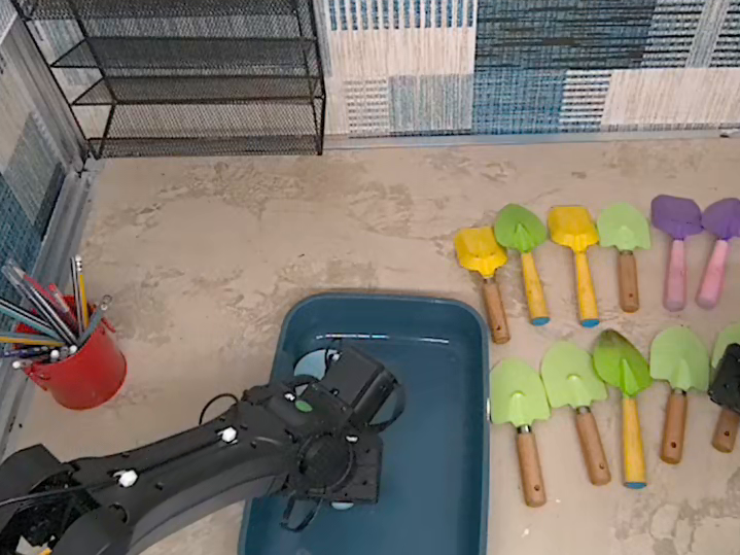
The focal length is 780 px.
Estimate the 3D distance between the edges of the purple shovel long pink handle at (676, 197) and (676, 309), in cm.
19.0
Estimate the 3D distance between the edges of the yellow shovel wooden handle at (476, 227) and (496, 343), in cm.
17.6
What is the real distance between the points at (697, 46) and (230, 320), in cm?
77.6
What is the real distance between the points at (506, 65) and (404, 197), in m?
0.252
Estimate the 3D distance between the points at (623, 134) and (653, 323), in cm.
36.3
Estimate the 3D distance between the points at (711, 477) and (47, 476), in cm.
71.4
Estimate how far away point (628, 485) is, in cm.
88.1
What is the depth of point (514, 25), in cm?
111.6
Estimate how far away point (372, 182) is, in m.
1.184
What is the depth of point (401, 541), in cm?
97.6
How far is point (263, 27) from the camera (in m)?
1.109
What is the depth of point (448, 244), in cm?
110.2
